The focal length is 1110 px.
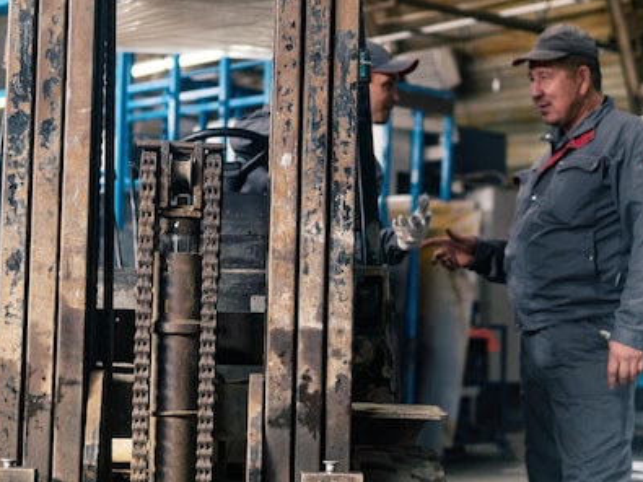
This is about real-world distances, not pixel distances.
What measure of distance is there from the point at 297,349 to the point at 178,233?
42 centimetres

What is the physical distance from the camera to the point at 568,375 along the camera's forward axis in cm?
417

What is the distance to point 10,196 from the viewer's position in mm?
2798

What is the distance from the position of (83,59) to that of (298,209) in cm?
66

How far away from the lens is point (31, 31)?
2.80 metres

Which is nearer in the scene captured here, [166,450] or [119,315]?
[166,450]

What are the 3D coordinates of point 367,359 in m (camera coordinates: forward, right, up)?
(3.58, 0.15, -0.38)

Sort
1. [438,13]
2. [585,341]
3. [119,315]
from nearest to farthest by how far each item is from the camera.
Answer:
[119,315] < [585,341] < [438,13]

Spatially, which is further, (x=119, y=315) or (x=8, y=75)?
(x=119, y=315)

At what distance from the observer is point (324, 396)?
2791 mm

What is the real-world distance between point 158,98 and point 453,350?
10.6 ft

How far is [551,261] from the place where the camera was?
14.0 feet

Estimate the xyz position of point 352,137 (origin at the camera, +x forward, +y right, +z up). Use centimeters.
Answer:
(279, 8, 26)

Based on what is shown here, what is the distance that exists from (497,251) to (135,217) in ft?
5.26

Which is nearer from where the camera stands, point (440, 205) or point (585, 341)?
point (585, 341)

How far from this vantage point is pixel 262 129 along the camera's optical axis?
16.5 ft

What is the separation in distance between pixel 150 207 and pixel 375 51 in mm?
3025

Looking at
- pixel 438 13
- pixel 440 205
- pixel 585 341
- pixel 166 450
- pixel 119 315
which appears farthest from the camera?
pixel 438 13

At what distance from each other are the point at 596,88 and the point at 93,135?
239 cm

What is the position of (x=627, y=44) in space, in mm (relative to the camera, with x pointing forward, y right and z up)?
(12478, 3455, 2215)

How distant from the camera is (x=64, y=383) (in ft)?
9.15

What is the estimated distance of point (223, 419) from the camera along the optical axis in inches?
116

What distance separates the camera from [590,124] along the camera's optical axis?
434cm
